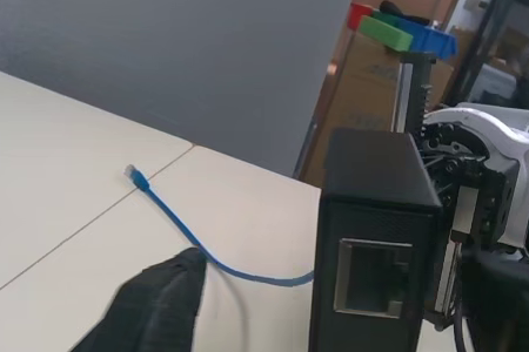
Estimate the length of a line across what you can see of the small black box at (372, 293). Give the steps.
True size ≈ 2.2 cm
Edges: (314, 287), (423, 299)
Size in pixels = sqrt((423 - 314)^2 + (299 - 287)^2) = 110 px
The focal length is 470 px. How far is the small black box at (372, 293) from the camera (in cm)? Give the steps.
Depth = focal length * true size / size in pixels = 470 * 2.2 / 110 = 9.4 cm
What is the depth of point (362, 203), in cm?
8.9
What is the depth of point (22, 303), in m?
0.294
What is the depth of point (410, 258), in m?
0.091
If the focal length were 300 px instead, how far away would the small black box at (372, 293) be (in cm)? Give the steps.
Depth = focal length * true size / size in pixels = 300 * 2.2 / 110 = 6.0 cm
